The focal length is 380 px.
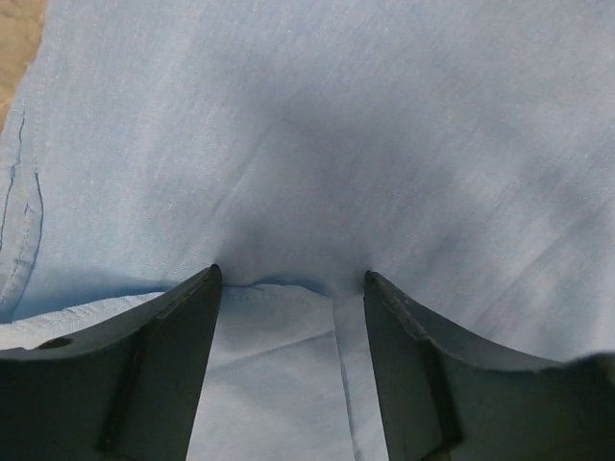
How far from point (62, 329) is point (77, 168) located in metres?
0.081

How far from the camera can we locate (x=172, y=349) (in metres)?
0.098

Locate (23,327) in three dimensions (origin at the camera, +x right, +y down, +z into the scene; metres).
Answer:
(-0.133, 0.044, 0.175)

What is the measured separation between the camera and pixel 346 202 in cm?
14.3

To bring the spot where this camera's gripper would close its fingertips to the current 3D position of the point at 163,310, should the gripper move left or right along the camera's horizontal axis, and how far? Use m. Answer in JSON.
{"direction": "left", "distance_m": 0.031}

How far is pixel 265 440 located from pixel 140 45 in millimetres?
190

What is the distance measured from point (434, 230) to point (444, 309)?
38mm

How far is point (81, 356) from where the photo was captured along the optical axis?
0.061 m

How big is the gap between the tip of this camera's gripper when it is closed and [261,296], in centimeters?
2.0

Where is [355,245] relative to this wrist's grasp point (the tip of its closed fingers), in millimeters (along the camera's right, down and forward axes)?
(25, -13, 1)

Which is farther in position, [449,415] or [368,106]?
[368,106]

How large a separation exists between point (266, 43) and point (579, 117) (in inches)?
4.29

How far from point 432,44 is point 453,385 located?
0.106 m

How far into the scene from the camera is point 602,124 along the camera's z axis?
12.7cm

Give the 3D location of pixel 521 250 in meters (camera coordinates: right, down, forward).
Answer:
(0.085, 0.007, 0.147)

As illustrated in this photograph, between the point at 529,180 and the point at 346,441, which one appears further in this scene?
the point at 346,441

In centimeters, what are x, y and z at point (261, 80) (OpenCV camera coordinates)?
(-1.5, -5.2, 12.7)

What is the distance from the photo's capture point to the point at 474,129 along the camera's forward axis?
0.130 meters

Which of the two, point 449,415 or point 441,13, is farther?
point 441,13

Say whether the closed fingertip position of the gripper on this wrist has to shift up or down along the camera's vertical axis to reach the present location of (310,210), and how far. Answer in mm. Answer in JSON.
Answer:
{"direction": "up", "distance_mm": 26}

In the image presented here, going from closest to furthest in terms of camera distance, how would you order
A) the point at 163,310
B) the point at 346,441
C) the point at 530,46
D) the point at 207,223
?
the point at 163,310 < the point at 530,46 < the point at 207,223 < the point at 346,441

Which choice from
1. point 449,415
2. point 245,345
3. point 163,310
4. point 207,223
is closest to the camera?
point 449,415

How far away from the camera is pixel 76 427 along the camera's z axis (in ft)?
0.203

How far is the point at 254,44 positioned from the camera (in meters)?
0.123

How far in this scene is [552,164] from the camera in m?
0.134

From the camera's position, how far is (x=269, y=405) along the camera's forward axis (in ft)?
0.613

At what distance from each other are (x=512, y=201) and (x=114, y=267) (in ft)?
0.533
